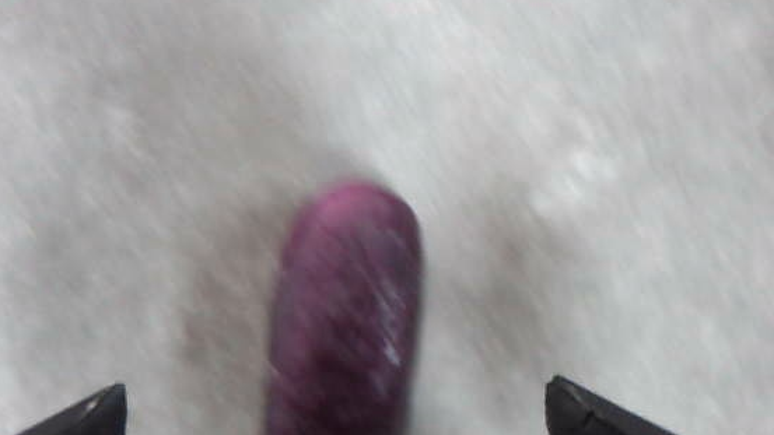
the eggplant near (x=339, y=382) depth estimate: 160 mm
